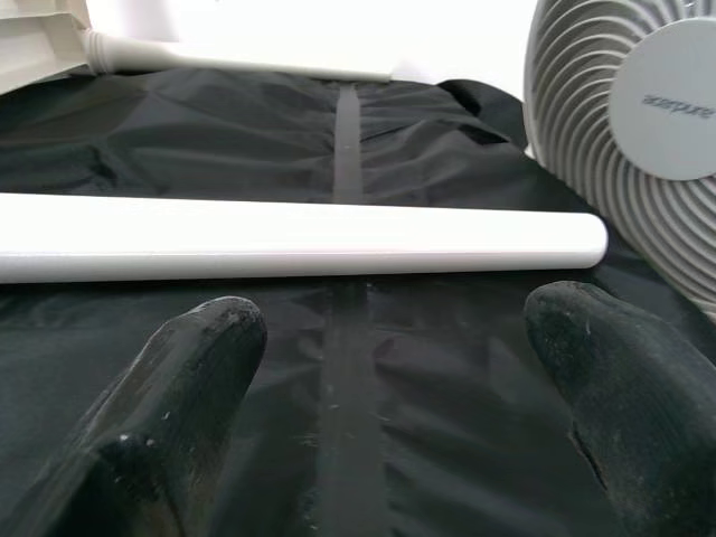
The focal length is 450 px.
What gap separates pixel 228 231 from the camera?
188mm

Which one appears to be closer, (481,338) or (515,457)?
(515,457)

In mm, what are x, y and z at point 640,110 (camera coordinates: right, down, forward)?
(156, -82, 243)

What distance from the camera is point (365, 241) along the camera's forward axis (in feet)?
0.646

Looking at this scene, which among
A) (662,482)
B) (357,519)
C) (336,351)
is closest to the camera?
(662,482)

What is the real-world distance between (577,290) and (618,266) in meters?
0.143

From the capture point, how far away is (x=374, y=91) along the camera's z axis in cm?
54.5

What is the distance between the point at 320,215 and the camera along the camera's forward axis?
0.645 feet

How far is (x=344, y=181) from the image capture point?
0.286m

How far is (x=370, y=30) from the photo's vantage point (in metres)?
0.604

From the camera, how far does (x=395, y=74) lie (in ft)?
2.069

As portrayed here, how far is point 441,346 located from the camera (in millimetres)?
168

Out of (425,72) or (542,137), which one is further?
(425,72)

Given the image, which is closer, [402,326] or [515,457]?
[515,457]

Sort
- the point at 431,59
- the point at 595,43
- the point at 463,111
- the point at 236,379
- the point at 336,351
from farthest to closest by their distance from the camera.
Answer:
1. the point at 431,59
2. the point at 463,111
3. the point at 595,43
4. the point at 336,351
5. the point at 236,379

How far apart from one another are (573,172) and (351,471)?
0.262 m

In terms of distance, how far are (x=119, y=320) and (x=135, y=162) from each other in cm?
14.6

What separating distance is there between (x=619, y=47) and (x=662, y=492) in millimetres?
262

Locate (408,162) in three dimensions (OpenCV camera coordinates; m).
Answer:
(0.038, -0.068, 0.313)

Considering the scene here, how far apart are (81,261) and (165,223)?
0.034m

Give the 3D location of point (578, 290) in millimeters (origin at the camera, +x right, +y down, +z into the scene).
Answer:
(45, 6, 89)

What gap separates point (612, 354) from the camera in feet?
0.240

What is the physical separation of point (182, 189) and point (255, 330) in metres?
0.186
